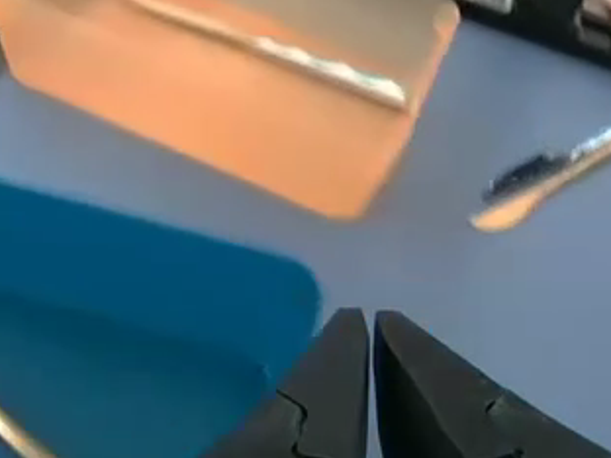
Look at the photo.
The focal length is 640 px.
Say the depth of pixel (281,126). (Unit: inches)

It's 13.2 inches away.

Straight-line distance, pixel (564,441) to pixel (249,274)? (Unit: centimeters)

Best guess: 21.1 centimeters.

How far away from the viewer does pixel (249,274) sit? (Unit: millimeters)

Estimated at 268 millimeters.

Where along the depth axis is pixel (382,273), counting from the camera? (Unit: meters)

Close to 0.354 meters.

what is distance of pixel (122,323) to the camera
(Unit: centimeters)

Its depth is about 29.7 centimeters.

